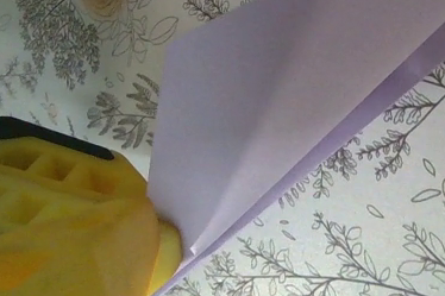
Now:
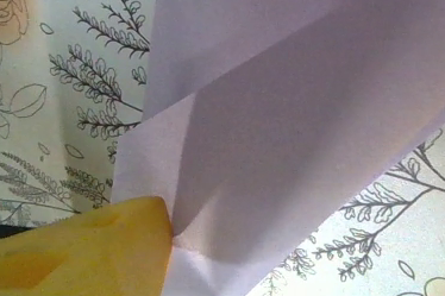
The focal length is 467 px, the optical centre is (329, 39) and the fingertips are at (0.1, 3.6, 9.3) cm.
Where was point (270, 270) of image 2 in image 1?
[321, 172]
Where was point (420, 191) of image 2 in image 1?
[443, 94]
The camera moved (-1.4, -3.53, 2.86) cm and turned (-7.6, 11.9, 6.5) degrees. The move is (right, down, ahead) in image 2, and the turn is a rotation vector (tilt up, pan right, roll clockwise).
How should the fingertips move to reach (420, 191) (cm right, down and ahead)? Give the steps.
Match in image 1: (443, 94)
Lens distortion: small
With the camera's turn undone = (443, 94) rotated by (7.6, -11.9, -6.5) degrees = (345, 24)
Parallax in y = 24 − 191 = -167 px
Pixels from centre = 24 − 39 = -15 px
Depth = (focal length × move down − pixels from centre × move ahead) / parallax = (467 × (-3.53) − (-15) × 2.86) / (-167) = (-1648.51 − (-42.9)) / (-167) = -1605.61 / (-167) = 9.6 cm
Right of the camera = (x − centre x) × depth / focal length = (420 − 329) × 9.6 / 467 = 1.9 cm
Down from the camera = (y − centre y) × depth / focal length = (191 − 39) × 9.6 / 467 = 3.1 cm
Offset = (right, down, depth) − fingertips = (1.9, 3.1, 9.6) − (0.1, 3.6, 9.3) = (1.8, -0.5, 0.3) cm
Between the fingers? yes
